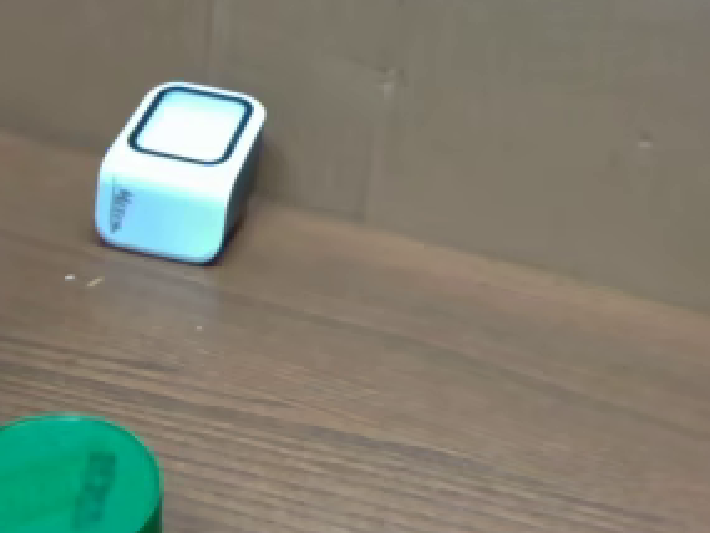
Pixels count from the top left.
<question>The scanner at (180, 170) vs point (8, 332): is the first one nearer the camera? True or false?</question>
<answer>False</answer>
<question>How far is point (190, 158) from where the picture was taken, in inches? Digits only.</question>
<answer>21.7</answer>
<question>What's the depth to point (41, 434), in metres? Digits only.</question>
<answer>0.257</answer>
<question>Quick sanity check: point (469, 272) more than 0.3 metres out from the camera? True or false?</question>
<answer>True</answer>
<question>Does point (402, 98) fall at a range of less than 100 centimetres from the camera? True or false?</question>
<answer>True</answer>
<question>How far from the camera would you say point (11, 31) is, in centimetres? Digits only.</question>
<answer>70.0</answer>
